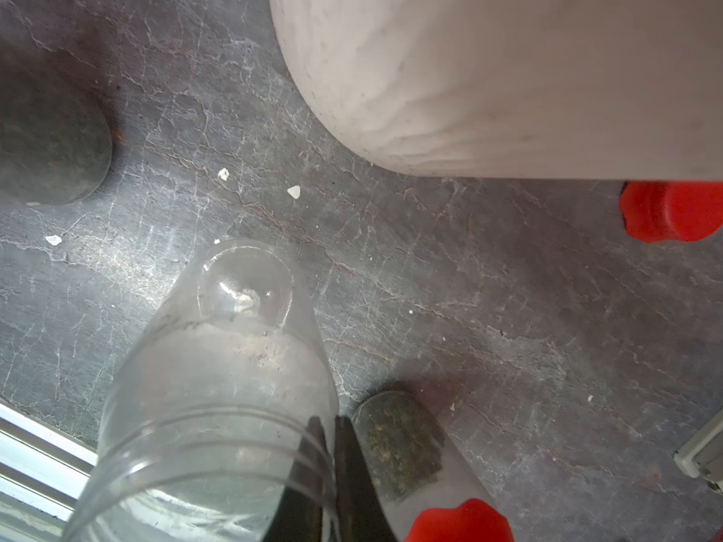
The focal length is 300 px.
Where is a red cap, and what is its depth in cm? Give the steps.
Location: (472, 522)
Opposite edges: (415, 520), (506, 520)
Apparent size = 506 − 415 = 91 px
Real size ≈ 4.6 cm
Depth = focal length × real size / apparent size = 300 × 4.6 / 91 = 15.2 cm
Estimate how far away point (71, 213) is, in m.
0.196
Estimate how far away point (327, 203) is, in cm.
21.8
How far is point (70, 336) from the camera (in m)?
0.210
